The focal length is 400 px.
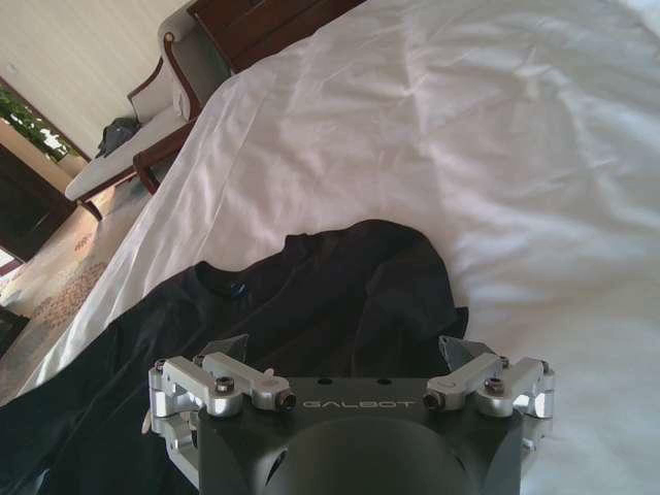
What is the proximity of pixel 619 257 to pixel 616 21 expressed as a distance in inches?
14.74

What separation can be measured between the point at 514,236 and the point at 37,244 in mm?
4978

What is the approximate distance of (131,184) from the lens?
156.48 inches

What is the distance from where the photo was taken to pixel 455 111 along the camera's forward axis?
0.54m

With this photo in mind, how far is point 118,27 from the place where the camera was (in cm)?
320.6

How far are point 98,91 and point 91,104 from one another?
0.18 meters

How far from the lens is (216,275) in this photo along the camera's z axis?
0.57m

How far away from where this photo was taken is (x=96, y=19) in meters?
3.17

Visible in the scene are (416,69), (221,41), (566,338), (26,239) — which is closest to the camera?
(566,338)

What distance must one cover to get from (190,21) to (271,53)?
57.1cm

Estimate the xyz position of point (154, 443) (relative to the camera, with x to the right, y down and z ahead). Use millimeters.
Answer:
(-180, 203, 422)

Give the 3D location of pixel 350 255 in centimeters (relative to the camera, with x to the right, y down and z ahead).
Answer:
(2.8, 0.4, 44.9)

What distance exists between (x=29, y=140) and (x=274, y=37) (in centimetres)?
365.2

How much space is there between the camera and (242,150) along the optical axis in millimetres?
865

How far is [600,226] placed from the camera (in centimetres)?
33.0

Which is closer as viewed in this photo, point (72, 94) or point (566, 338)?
point (566, 338)

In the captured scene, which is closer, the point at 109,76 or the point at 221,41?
the point at 221,41

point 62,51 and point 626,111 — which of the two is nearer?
point 626,111

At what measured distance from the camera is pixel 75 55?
3.39 meters

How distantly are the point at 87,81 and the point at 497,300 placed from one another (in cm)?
421.9

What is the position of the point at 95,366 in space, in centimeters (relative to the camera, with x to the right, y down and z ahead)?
(-34.1, 17.1, 59.3)

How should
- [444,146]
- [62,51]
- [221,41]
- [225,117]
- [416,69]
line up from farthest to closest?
[62,51] → [221,41] → [225,117] → [416,69] → [444,146]

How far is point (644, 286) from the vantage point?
11.06 inches
